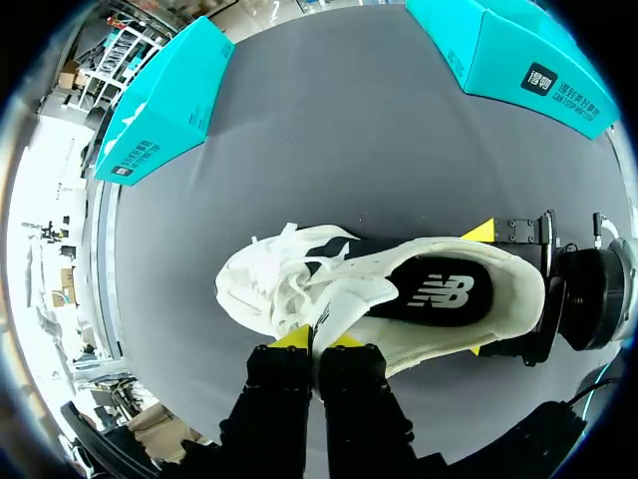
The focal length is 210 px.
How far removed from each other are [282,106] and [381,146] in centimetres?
15.2

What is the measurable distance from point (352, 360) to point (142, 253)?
0.50 m

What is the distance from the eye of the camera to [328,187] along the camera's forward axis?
222 millimetres

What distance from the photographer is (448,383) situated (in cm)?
17.0

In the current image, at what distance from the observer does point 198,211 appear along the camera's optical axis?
0.29 m

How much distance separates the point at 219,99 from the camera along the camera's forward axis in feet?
0.95

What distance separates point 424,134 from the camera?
0.19 m

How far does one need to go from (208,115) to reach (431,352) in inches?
17.50

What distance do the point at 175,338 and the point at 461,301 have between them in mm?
447

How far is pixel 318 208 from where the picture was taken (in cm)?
22.5

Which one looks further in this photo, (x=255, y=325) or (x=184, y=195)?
(x=184, y=195)

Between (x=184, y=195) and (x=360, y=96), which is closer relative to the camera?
(x=360, y=96)

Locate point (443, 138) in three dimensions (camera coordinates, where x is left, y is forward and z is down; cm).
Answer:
(-14.0, 18.2, -11.8)

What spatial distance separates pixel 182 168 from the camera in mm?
309

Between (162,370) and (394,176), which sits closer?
(394,176)

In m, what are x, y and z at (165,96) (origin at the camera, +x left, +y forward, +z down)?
(0.223, 0.190, -0.218)

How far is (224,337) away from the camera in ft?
0.87

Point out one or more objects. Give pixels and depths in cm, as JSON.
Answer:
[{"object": "shoe tongue", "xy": [344, 298], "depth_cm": 10.8}, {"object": "black insole", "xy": [439, 295], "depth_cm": 15.4}]
